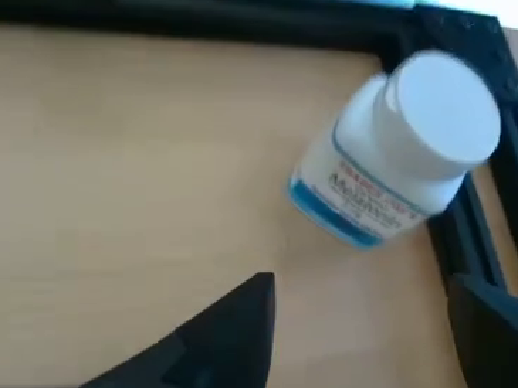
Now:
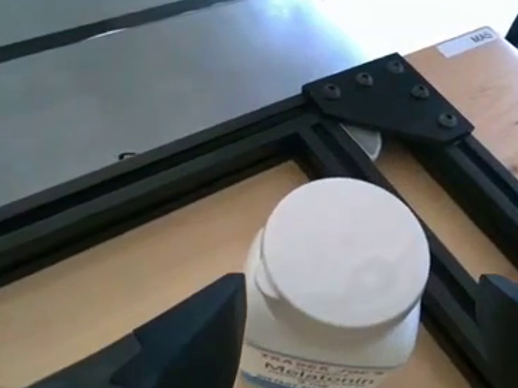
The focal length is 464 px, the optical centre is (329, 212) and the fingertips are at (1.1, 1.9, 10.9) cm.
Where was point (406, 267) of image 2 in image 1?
[483, 142]
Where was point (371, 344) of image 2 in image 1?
[432, 182]
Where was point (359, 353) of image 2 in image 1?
[414, 188]
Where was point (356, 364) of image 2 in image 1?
[406, 198]
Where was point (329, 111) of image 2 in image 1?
[430, 32]
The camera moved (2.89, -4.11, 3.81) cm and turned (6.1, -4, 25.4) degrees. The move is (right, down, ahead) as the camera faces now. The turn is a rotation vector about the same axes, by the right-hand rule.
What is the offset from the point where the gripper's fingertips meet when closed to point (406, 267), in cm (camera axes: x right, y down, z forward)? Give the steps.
Match in image 1: (483, 142)
Lens distortion: small
With the camera's turn undone = (483, 142) rotated by (-6.1, 4, -25.4) degrees = (481, 123)
Parallax in y = 123 − 267 = -144 px
Pixels from centre = 123 − 212 = -89 px
Depth = (focal length × move down − pixels from centre × move ahead) / parallax = (464 × (-4.11) − (-89) × 3.81) / (-144) = (-1907.04 − (-339.09)) / (-144) = -1567.95 / (-144) = 10.9 cm
Right of the camera = (x − centre x) × depth / focal length = (406 − 329) × 10.9 / 464 = 1.8 cm
Down from the camera = (y − centre y) × depth / focal length = (267 − 212) × 10.9 / 464 = 1.3 cm
From the fingertips = (right, down, depth) − fingertips = (1.8, 1.3, 10.9) − (1.1, 1.9, 10.9) = (0.7, -0.6, 0.0) cm
Between the fingers? yes
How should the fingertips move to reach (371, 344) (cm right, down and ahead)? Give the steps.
Match in image 1: (432, 182)
Lens distortion: small
With the camera's turn undone = (432, 182) rotated by (-6.1, 4, -25.4) degrees = (452, 181)
Parallax in y = 181 − 344 = -163 px
Pixels from centre = 181 − 212 = -31 px
Depth = (focal length × move down − pixels from centre × move ahead) / parallax = (464 × (-4.11) − (-31) × 3.81) / (-163) = (-1907.04 − (-118.11)) / (-163) = -1788.93 / (-163) = 11.0 cm
Right of the camera = (x − centre x) × depth / focal length = (371 − 329) × 11.0 / 464 = 1.0 cm
Down from the camera = (y − centre y) × depth / focal length = (344 − 212) × 11.0 / 464 = 3.1 cm
From the fingertips = (right, down, depth) − fingertips = (1.0, 3.1, 11.0) − (1.1, 1.9, 10.9) = (-0.1, 1.2, 0.1) cm
Between the fingers? maybe
